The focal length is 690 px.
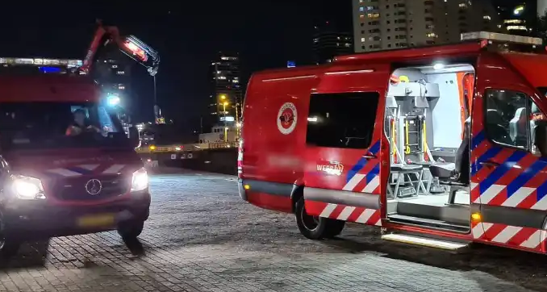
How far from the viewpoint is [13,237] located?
980 centimetres

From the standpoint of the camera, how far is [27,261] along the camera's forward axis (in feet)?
32.3

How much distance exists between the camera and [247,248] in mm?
10256

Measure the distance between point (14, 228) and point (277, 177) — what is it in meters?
3.99

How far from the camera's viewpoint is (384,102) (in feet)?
31.7

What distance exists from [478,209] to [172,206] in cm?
856

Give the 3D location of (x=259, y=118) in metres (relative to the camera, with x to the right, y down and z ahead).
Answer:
(-0.23, -0.47, 11.85)

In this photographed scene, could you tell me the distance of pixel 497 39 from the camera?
8700 mm

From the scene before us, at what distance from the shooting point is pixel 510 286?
24.5ft

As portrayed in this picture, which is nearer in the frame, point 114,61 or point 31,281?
point 31,281

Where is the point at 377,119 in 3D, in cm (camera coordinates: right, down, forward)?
(148, -37, 970)

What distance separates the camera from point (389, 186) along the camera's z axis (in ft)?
32.3

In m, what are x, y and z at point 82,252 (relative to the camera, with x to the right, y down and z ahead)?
(-2.77, 1.56, 10.46)

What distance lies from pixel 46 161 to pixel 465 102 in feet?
20.4

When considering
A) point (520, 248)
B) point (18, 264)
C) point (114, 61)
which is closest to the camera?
point (520, 248)

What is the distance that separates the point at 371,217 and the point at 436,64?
2.37m

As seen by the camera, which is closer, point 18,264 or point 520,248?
point 520,248

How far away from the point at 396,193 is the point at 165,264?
3.40 meters

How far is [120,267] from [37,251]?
6.89 feet

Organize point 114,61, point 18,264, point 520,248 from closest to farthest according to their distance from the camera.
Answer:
point 520,248 → point 18,264 → point 114,61

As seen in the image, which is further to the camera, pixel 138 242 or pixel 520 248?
pixel 138 242

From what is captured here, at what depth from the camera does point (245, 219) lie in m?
13.1

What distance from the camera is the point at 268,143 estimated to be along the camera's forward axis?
38.2 ft
